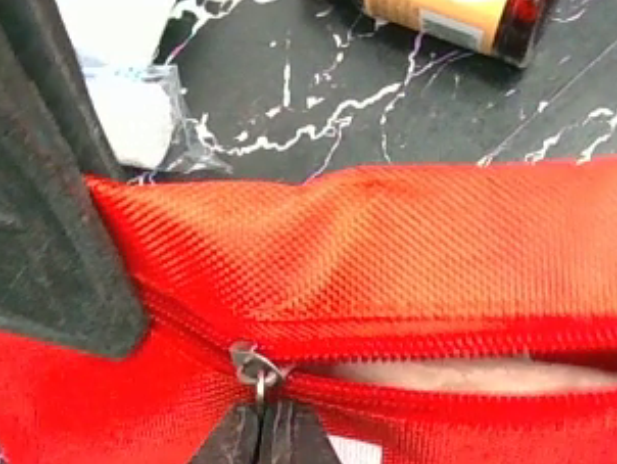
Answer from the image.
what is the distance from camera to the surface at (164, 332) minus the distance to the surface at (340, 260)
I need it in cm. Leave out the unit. 2.1
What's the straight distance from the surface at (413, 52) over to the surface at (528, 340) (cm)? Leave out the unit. 20.0
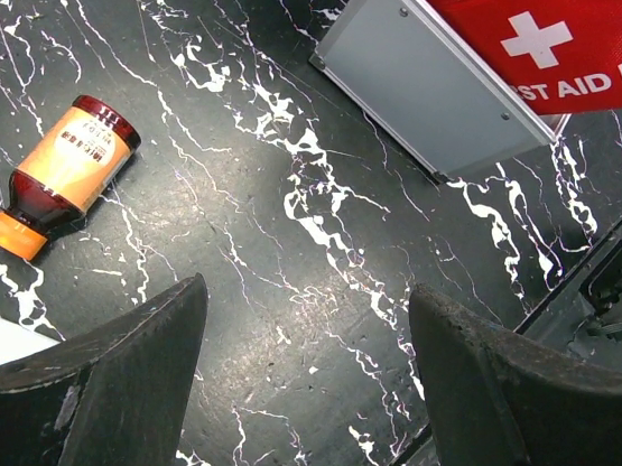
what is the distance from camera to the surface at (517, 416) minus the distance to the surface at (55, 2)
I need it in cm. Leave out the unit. -22.5
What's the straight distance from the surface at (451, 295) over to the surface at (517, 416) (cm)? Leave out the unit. 31.8
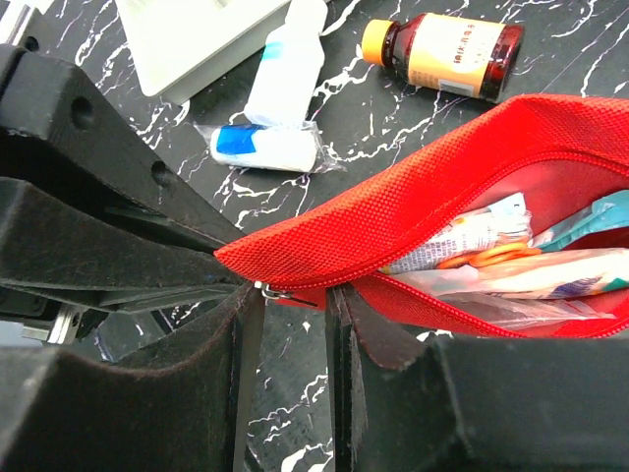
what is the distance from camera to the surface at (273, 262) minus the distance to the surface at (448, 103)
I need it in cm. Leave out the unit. -15.4
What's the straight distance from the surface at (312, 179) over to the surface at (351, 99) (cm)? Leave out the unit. 6.9
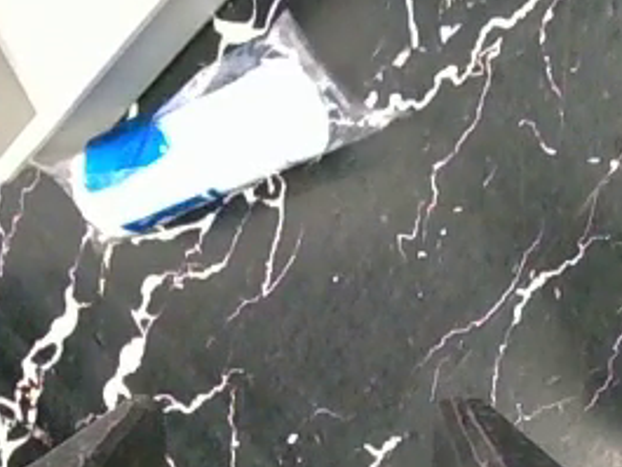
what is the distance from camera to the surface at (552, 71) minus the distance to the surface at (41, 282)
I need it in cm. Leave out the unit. -10.0
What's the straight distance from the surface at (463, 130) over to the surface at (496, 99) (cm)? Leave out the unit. 1.2
